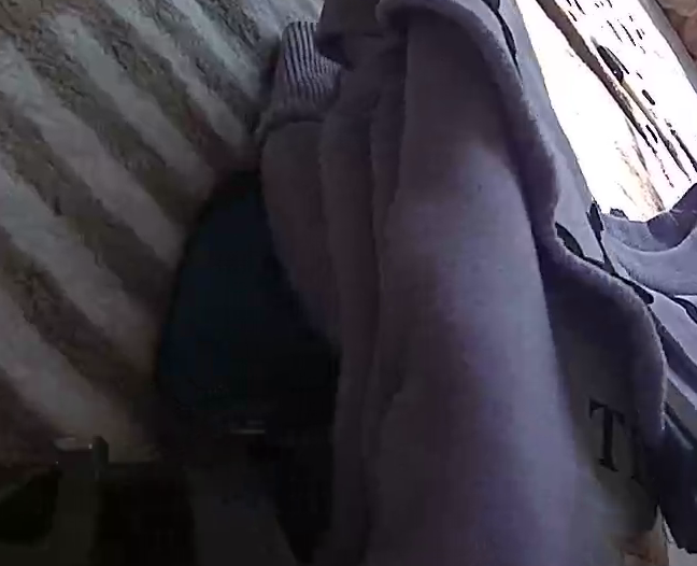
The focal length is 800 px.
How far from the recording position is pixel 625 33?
721 mm

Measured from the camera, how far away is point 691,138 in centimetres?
71.2

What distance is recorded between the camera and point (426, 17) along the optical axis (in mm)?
144

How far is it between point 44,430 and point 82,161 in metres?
0.059

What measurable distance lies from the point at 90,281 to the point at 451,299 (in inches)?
2.92

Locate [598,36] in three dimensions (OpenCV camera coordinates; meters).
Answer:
(0.204, -0.205, 0.621)

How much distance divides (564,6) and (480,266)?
1.637ft

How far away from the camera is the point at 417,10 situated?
0.144 m

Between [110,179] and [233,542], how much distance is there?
0.106 meters

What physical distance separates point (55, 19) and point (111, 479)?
120 millimetres

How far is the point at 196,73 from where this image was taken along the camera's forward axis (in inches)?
8.00

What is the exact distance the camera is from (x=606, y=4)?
715mm

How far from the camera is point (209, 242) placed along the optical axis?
0.570ft

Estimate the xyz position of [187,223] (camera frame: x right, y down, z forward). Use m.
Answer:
(-0.036, -0.013, 0.178)

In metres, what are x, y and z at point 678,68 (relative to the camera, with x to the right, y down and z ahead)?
(0.398, -0.262, 0.897)

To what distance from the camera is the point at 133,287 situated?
158 mm

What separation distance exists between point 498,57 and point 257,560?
3.78 inches

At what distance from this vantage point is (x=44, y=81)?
0.528 feet
